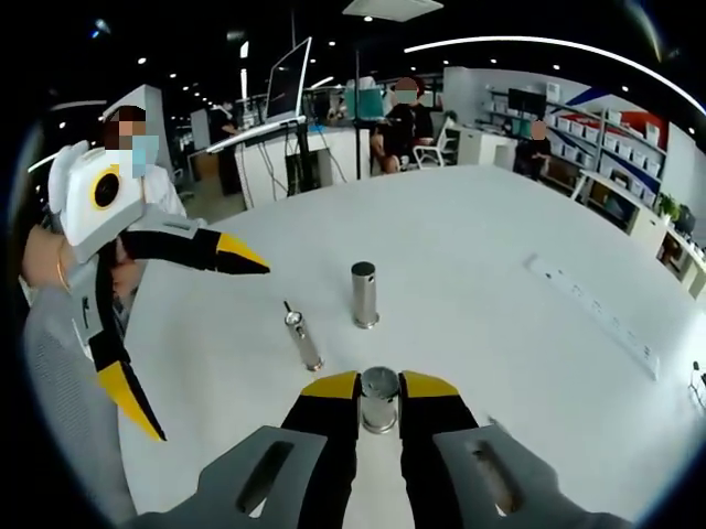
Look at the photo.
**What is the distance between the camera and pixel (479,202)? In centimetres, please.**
Around 46.8 centimetres

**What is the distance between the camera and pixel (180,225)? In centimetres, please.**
Around 14.6 centimetres

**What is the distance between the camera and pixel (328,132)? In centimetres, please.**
Around 177.0 centimetres

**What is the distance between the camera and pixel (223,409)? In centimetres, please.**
Around 14.5 centimetres

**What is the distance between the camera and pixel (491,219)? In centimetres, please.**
Around 39.8 centimetres

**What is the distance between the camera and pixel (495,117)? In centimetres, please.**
Around 397.7 centimetres

